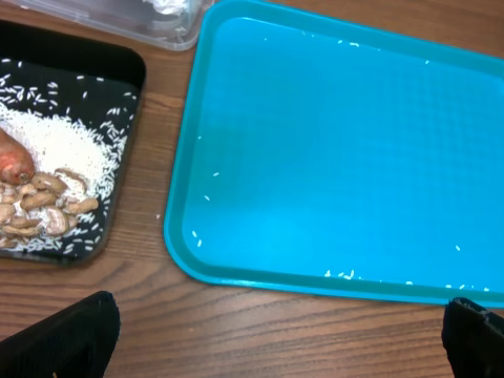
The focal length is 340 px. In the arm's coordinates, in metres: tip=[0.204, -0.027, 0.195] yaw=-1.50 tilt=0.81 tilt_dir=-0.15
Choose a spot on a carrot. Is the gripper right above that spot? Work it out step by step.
Carrot: pixel (4, 155)
Spot straight below the gripper: (223, 307)
Gap right in the picture ~ -0.172 m
Gap up in the picture ~ 0.105 m
Picture right, in the arm's axes = (cos(yaw), sin(yaw)) = (cos(-1.50), sin(-1.50)) = (0.071, -0.997)
Picture up, in the arm's axes = (-sin(yaw), cos(yaw)) = (0.997, 0.071)
Move = gap right * picture right + gap up * picture up = -0.172 * (0.071, -0.997) + 0.105 * (0.997, 0.071) = (0.092, 0.179) m
New position = tip + move = (0.204, -0.027) + (0.092, 0.179) = (0.296, 0.152) m
Distance to move = sqrt(0.092**2 + 0.179**2) = 0.201 m
Lined up (within 0.02 m)? 0.201 >= 0.02, so no
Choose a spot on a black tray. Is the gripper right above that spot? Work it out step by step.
Black tray: pixel (58, 57)
Spot straight below the gripper: (223, 307)
Gap right in the picture ~ -0.162 m
Gap up in the picture ~ 0.209 m
Picture right, in the arm's axes = (cos(yaw), sin(yaw)) = (cos(-1.50), sin(-1.50)) = (0.071, -0.997)
Picture up, in the arm's axes = (-sin(yaw), cos(yaw)) = (0.997, 0.071)
Move = gap right * picture right + gap up * picture up = -0.162 * (0.071, -0.997) + 0.209 * (0.997, 0.071) = (0.197, 0.176) m
New position = tip + move = (0.204, -0.027) + (0.197, 0.176) = (0.401, 0.149) m
Distance to move = sqrt(0.197**2 + 0.176**2) = 0.264 m
Lined up (within 0.02 m)? 0.264 >= 0.02, so no
